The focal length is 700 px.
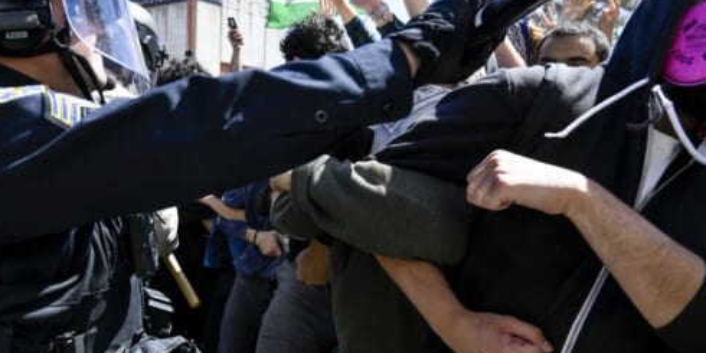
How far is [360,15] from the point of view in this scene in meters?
3.01

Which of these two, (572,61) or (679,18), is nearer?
(679,18)

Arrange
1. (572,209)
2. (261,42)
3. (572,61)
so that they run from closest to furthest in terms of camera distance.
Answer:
1. (572,209)
2. (572,61)
3. (261,42)

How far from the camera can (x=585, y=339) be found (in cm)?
121

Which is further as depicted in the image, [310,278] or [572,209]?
[310,278]

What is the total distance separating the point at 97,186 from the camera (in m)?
1.18

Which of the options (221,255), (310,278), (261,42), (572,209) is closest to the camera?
(572,209)

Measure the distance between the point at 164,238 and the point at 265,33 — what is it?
3366 centimetres

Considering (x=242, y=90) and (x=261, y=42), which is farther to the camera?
(x=261, y=42)

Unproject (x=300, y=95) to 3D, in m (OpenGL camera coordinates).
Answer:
(-0.09, 0.13, -1.17)

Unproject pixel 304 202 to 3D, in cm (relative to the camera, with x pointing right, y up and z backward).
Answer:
(-9, -5, -137)

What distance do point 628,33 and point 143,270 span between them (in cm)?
122

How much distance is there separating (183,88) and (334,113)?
0.26 meters

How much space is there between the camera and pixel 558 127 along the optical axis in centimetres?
130

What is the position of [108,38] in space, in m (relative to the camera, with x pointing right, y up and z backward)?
(-0.57, 0.32, -1.64)

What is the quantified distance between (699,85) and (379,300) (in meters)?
0.79

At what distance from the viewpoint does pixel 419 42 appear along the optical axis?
125cm

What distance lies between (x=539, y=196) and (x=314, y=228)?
1.77ft

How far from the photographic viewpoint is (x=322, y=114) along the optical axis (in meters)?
1.18

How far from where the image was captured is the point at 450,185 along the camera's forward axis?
134 cm

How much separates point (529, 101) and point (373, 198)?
350 mm

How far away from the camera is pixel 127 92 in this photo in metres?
2.41

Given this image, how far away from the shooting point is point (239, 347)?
11.6 ft
